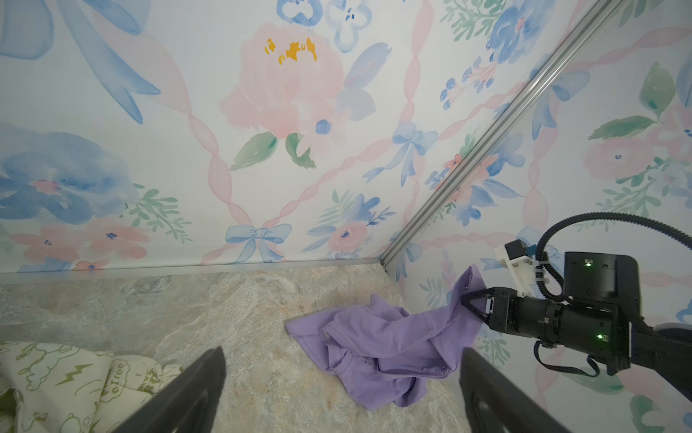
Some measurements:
Is the lavender cloth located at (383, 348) left or right of the gripper, and by how much (mm)? Roughly is fine. -> 91 mm right
Is the lavender cloth still farther away than 100 mm along the line the tool tip is pointing? -> Yep
